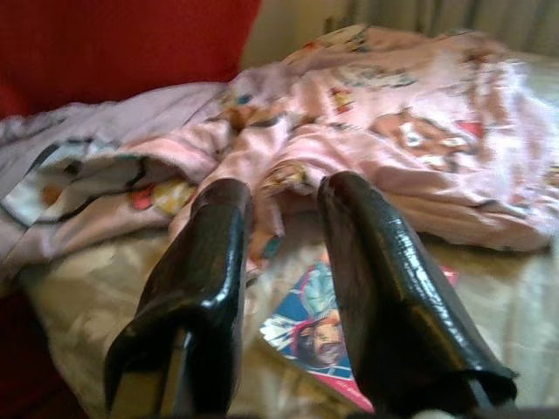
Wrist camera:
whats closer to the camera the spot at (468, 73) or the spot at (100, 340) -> spot at (100, 340)
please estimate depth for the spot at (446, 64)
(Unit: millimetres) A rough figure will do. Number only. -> 940
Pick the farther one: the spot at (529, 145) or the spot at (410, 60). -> spot at (410, 60)
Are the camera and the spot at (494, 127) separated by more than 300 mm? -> Yes.
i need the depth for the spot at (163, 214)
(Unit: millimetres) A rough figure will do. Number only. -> 449
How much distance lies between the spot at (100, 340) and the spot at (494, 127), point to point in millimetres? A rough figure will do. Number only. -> 743
